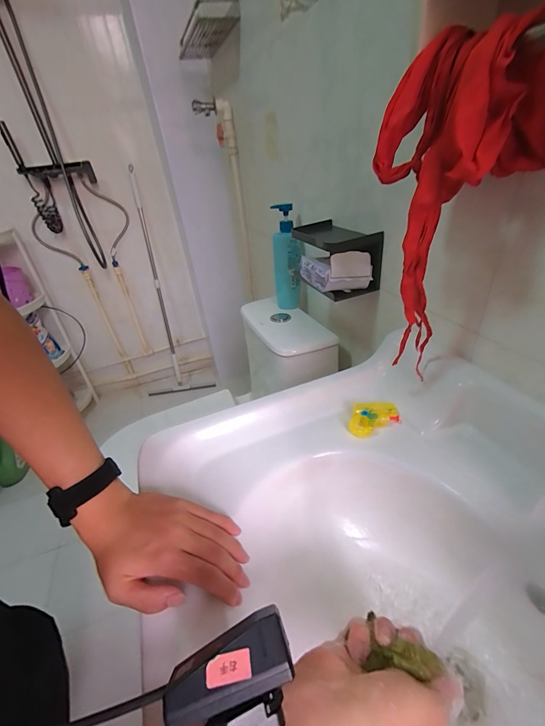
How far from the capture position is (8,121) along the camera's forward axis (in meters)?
1.28

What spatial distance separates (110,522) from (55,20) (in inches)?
78.62

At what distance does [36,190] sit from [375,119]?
1.55 meters

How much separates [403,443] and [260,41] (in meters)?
1.03

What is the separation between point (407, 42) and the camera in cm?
44.0

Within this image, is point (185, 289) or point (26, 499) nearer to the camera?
point (26, 499)

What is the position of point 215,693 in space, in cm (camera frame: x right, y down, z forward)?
(-3.0, 17.1, 16.4)

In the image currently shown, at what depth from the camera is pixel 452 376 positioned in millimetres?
460

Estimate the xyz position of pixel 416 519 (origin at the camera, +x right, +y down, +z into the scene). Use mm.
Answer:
(190, 206, 416)

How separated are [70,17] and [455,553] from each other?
7.122 ft

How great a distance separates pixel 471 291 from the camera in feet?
1.45

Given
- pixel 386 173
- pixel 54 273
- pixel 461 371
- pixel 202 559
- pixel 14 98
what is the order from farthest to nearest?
pixel 54 273 → pixel 14 98 → pixel 461 371 → pixel 386 173 → pixel 202 559

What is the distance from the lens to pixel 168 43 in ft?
3.98

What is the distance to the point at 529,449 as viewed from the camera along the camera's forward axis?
377mm

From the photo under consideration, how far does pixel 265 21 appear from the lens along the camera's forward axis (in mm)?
761

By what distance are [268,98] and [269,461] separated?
95.3 cm

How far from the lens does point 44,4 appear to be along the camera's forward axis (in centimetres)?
128.6

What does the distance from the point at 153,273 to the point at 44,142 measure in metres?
0.69

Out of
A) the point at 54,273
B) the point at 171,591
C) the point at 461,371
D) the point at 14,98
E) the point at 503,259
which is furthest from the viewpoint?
the point at 54,273

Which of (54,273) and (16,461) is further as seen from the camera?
(54,273)

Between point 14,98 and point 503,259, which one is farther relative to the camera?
point 14,98

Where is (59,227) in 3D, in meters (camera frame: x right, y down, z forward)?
(-1.014, -0.648, 1.504)

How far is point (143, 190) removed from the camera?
1.59 m
